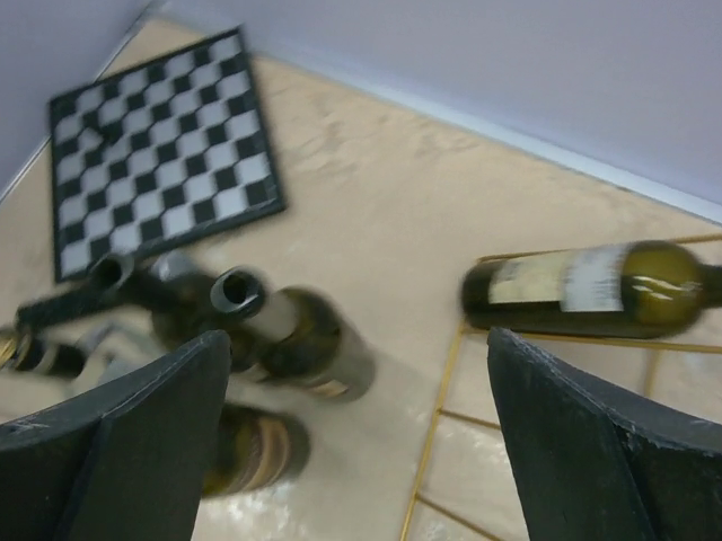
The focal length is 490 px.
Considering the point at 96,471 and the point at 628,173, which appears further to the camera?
the point at 628,173

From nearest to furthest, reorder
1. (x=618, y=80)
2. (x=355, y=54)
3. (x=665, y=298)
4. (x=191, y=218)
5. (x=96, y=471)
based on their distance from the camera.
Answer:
(x=96, y=471) < (x=665, y=298) < (x=618, y=80) < (x=191, y=218) < (x=355, y=54)

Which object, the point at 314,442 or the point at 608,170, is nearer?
the point at 314,442

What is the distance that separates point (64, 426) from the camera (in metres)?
0.071

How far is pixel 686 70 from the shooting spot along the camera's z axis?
0.426 metres

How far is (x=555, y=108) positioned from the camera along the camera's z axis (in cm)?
54.8

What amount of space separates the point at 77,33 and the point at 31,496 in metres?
0.863

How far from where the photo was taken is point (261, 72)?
2.306 feet

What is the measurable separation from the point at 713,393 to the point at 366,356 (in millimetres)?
337

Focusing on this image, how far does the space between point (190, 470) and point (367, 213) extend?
50.3 centimetres

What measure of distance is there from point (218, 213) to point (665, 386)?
1.730 ft

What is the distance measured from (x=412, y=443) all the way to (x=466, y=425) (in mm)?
58

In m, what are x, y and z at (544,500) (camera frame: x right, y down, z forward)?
(0.039, 0.049, 0.102)

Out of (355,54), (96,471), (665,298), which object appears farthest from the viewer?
(355,54)

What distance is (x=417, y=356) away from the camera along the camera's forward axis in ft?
1.732

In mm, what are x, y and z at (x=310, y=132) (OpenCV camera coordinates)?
(-67, -183, 653)

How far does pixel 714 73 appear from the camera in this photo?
1.359 feet

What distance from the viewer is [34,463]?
60 mm

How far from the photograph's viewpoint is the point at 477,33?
51.1 cm

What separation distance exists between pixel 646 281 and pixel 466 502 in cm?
27.4

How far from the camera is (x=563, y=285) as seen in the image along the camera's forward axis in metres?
0.382

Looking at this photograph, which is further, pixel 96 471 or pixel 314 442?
pixel 314 442

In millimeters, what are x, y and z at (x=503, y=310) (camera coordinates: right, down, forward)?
(128, 36, 441)
